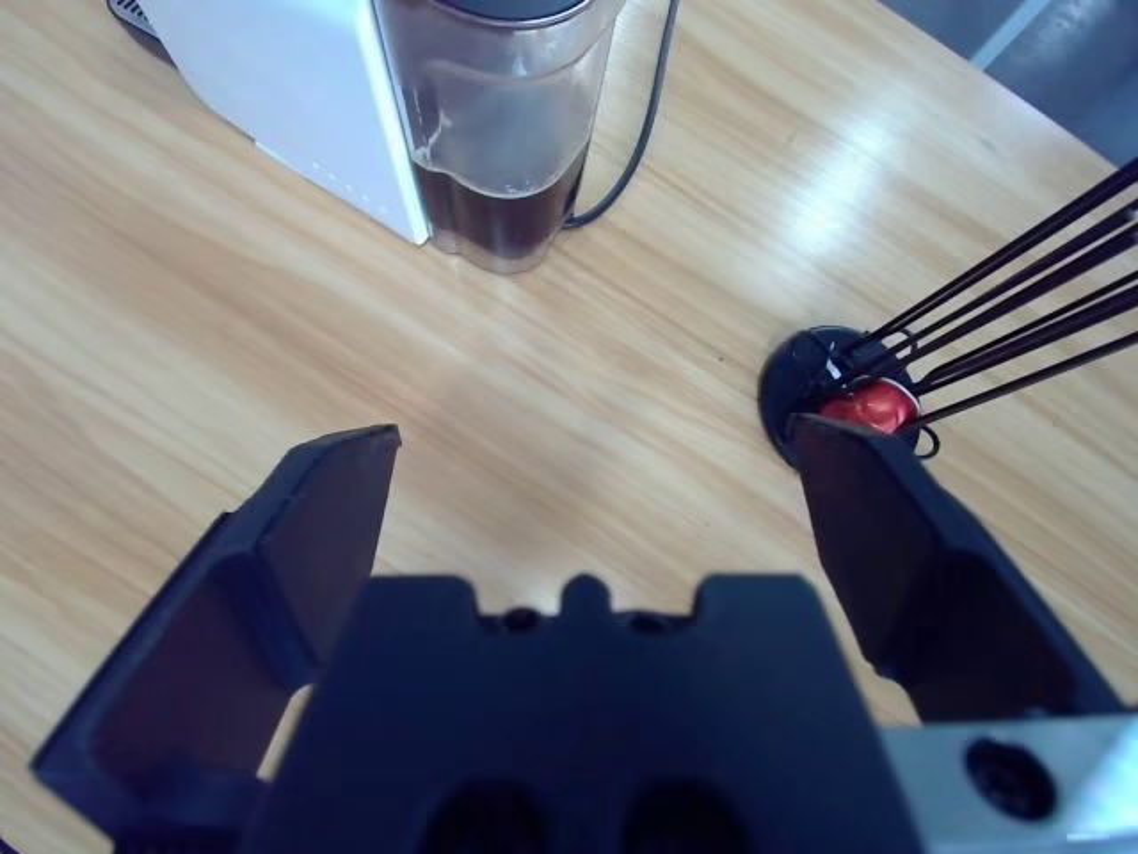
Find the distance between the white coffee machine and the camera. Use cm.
The white coffee machine appears at a camera distance of 22.7 cm.

